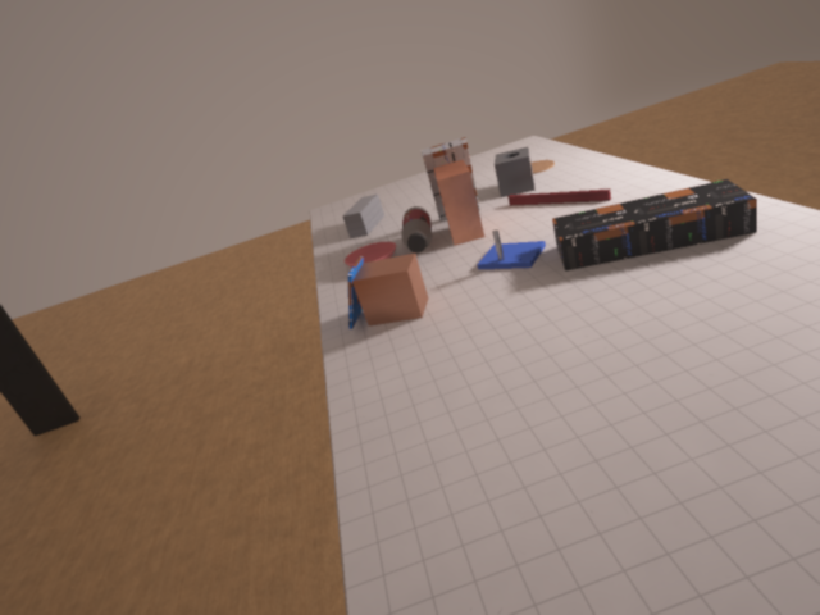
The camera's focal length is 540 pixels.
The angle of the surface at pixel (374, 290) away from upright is 0 deg.
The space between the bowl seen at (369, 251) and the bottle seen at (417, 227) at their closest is 0.5 inches.
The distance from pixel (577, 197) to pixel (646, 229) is 10.0 inches.
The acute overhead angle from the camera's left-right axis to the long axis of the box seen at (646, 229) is 7 deg.
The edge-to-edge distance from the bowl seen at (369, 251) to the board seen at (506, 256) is 6.5 inches.
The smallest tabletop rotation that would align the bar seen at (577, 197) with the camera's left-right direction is 37 deg.
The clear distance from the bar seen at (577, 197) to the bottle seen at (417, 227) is 5.7 inches.
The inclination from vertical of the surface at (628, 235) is 0 deg.
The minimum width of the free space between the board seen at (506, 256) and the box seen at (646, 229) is 0.7 inches.
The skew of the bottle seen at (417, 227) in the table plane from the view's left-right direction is 89 deg.
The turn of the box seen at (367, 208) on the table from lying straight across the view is 74 deg.
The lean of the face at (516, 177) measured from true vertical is 0 deg.
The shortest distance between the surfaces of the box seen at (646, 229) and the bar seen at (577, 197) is 5.4 inches.
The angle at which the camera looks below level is 26 deg.
